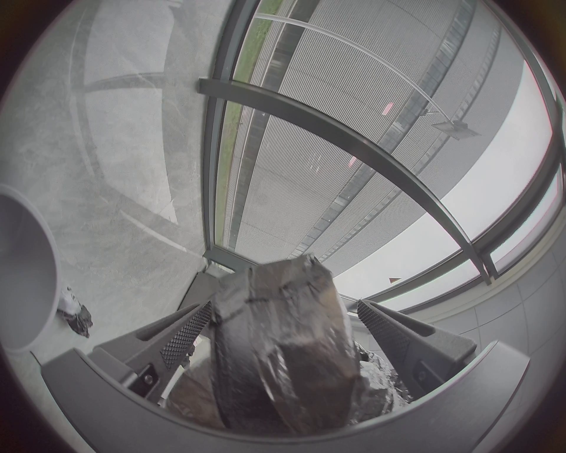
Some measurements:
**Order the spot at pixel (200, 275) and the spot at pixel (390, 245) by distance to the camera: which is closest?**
the spot at pixel (390, 245)

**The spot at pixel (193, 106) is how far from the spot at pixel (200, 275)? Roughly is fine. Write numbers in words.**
one hundred forty-eight centimetres

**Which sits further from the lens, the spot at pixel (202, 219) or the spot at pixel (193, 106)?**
the spot at pixel (202, 219)

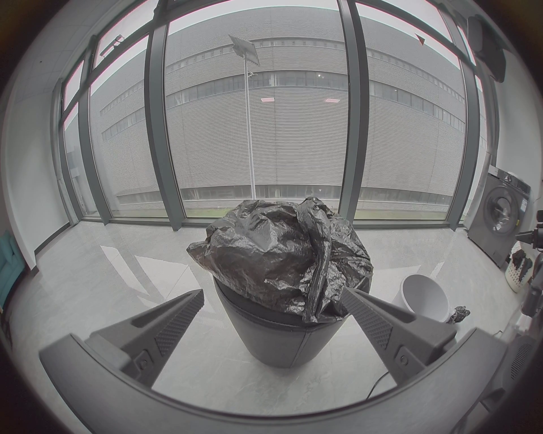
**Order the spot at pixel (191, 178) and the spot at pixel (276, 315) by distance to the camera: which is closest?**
the spot at pixel (276, 315)

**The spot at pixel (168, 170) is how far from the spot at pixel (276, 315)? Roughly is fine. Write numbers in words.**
one hundred twenty-nine centimetres

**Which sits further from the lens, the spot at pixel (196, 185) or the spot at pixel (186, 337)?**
the spot at pixel (196, 185)

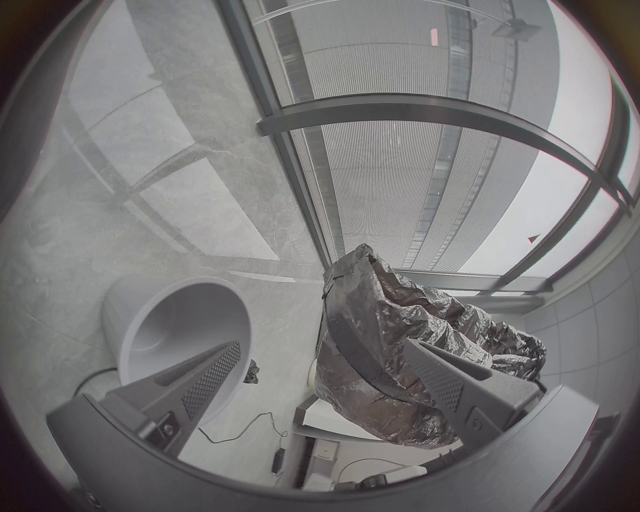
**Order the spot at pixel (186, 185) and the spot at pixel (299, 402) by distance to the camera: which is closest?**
the spot at pixel (186, 185)

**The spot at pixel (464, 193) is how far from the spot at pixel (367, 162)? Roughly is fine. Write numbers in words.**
fifty-seven centimetres

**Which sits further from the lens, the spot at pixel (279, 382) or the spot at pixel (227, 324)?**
the spot at pixel (279, 382)

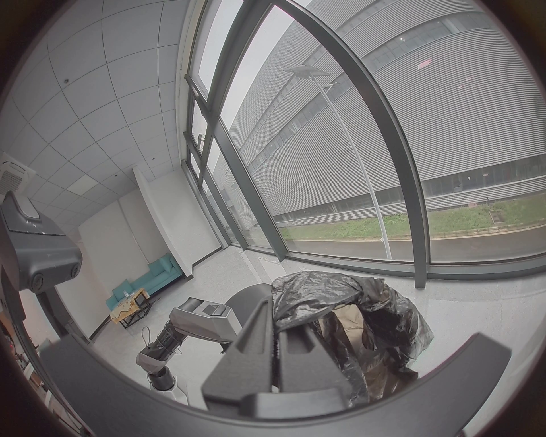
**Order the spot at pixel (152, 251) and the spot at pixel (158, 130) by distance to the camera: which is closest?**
the spot at pixel (158, 130)

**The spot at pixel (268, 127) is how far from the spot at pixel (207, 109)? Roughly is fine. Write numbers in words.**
one hundred nine centimetres

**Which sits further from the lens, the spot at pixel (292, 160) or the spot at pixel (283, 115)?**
the spot at pixel (292, 160)

